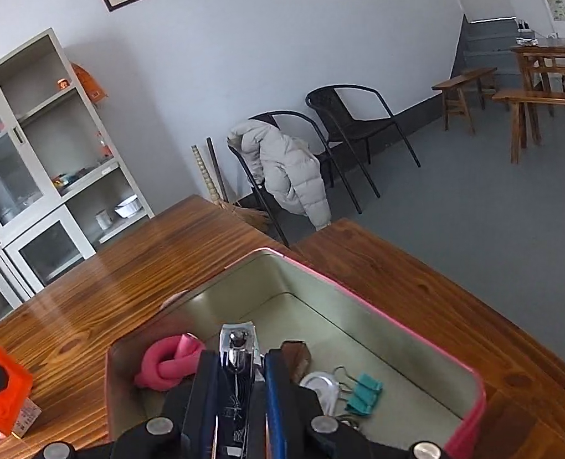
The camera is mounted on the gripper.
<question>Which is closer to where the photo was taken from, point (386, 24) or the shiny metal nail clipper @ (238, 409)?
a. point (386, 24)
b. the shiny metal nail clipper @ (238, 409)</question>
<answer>b</answer>
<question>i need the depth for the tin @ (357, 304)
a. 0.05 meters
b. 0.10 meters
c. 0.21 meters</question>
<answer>c</answer>
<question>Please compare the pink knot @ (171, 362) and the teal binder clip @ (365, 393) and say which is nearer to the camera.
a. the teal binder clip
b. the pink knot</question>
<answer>a</answer>
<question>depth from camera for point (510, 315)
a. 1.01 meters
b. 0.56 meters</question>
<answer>a</answer>
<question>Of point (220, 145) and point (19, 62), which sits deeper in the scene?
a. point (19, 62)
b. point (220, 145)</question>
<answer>b</answer>
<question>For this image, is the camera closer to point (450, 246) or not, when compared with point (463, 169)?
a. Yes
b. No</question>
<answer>a</answer>
